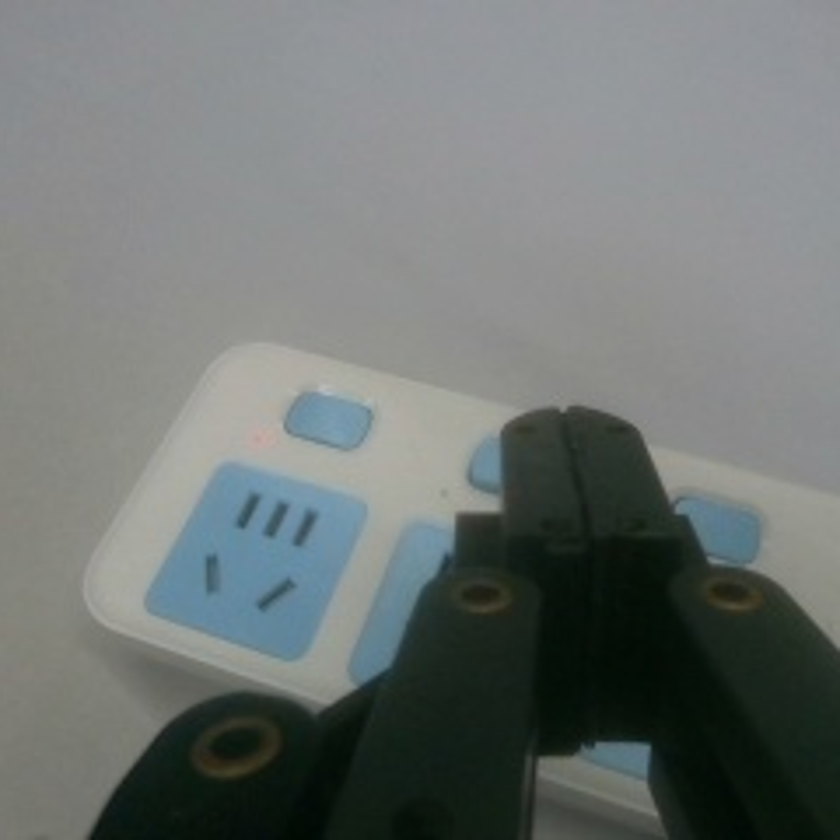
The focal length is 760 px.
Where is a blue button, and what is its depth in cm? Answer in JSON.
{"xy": [330, 421], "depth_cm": 16.6}
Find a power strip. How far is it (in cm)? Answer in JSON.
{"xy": [271, 551], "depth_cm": 15.0}
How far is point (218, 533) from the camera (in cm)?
15.2
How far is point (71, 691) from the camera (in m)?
0.165
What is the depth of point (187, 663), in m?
0.147
